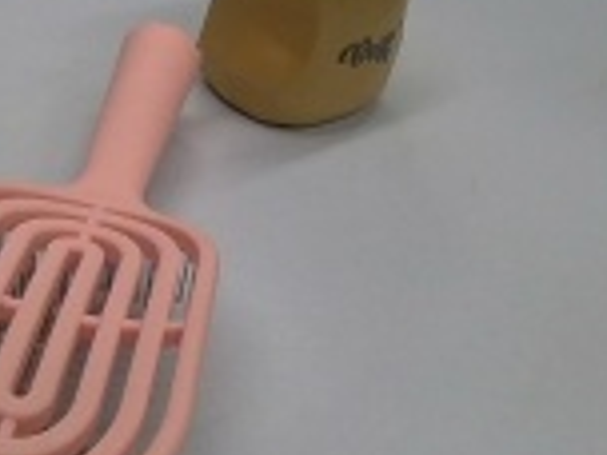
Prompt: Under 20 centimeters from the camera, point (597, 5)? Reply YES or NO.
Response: NO

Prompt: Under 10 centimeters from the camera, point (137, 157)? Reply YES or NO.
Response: NO

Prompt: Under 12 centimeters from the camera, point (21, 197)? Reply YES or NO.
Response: NO

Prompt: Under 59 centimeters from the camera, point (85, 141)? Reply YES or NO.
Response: YES

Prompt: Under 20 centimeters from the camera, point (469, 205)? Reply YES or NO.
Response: NO

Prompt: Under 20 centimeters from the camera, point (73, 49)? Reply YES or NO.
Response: NO

